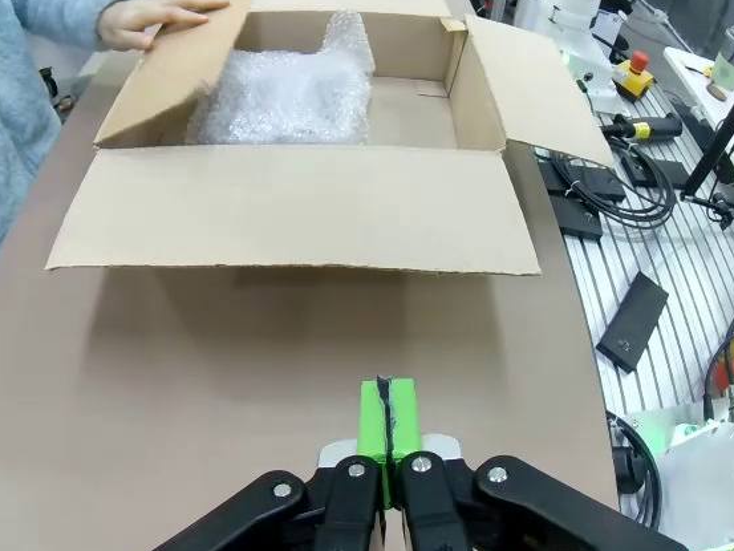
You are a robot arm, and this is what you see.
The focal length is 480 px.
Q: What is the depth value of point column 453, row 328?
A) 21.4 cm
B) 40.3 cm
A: B)
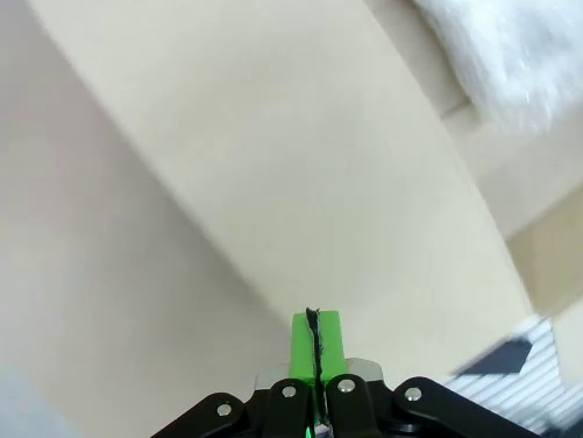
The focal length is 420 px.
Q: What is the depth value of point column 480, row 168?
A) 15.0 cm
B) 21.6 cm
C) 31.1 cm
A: C)
